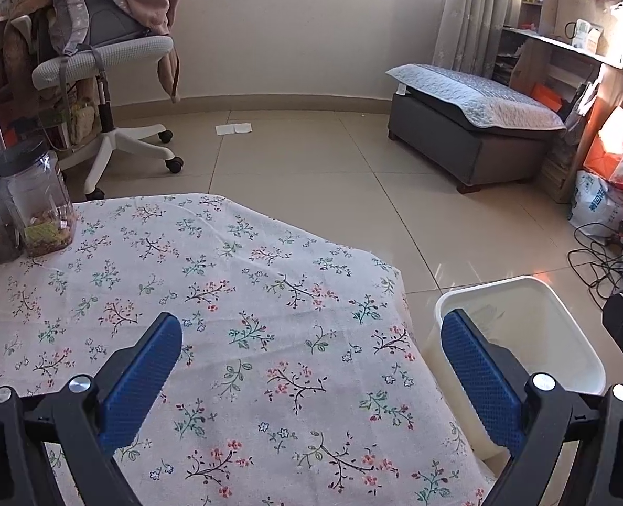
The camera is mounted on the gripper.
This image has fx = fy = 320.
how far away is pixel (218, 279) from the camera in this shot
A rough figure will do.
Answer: Roughly 38 cm.
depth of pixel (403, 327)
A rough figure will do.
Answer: Roughly 33 cm.
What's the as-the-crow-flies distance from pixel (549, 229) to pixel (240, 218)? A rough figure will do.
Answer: Roughly 112 cm.
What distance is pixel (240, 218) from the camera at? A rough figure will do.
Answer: Roughly 50 cm.
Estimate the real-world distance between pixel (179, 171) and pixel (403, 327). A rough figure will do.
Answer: Roughly 103 cm.
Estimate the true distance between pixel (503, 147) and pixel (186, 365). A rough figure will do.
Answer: Roughly 120 cm.
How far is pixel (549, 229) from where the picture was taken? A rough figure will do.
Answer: Roughly 98 cm.
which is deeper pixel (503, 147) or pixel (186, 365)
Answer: Pixel (503, 147).
